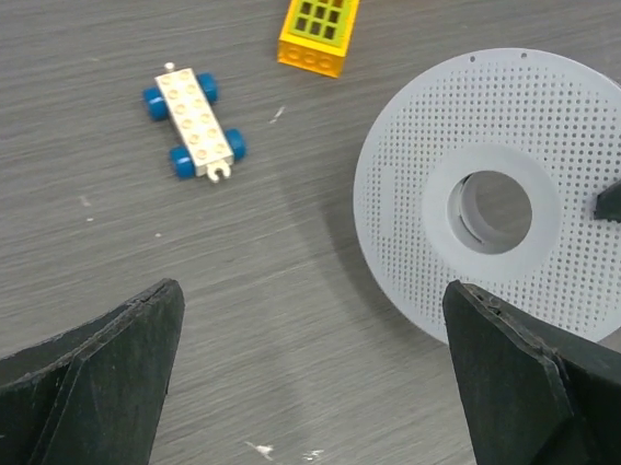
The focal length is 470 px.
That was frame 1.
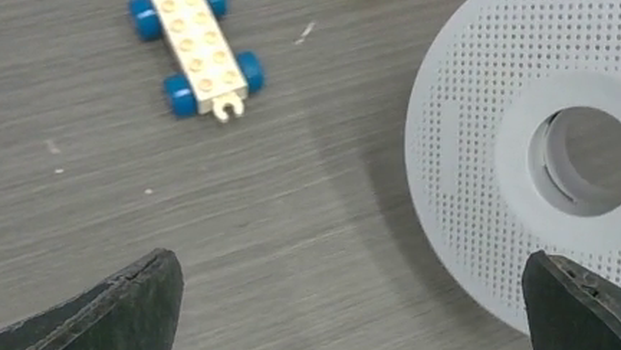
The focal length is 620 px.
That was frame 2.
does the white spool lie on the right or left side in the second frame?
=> right
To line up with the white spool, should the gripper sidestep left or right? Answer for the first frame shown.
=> right
